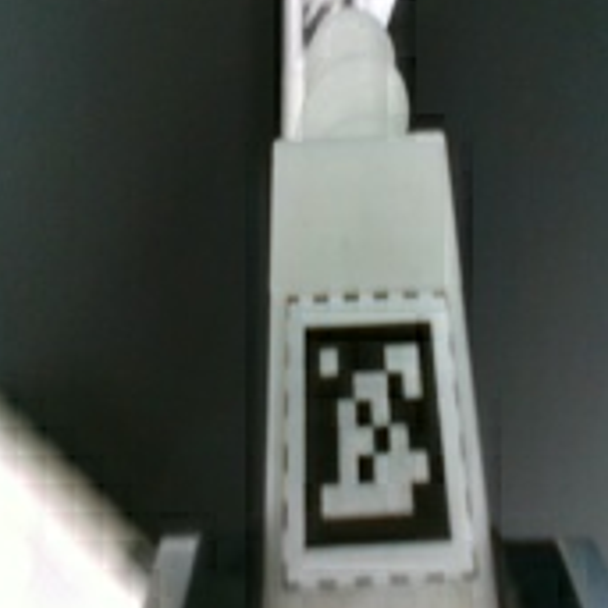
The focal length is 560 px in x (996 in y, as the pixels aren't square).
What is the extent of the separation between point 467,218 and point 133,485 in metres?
0.144

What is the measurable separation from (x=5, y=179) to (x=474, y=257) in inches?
7.42

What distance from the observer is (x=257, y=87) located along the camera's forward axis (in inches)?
9.14

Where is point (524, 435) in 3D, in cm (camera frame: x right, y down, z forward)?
(8.7, 2.9, 21.8)

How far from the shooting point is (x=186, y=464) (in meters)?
0.219

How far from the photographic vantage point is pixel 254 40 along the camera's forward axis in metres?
0.234

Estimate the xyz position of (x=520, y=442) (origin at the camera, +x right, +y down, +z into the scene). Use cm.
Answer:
(8.5, 3.1, 21.8)

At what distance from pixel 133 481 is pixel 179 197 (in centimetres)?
6.4

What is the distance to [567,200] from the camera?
0.226m

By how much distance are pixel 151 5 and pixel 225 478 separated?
11.4 cm

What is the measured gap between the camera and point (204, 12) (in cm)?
23.6

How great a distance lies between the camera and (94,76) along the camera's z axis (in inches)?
9.23

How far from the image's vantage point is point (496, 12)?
0.767 feet

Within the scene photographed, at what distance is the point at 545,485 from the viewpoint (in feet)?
0.709

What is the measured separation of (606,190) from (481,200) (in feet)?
0.171

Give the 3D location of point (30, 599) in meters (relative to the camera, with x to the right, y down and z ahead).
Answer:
(-0.100, 0.061, 0.215)

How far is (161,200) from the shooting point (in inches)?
8.99

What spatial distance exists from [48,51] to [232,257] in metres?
0.090
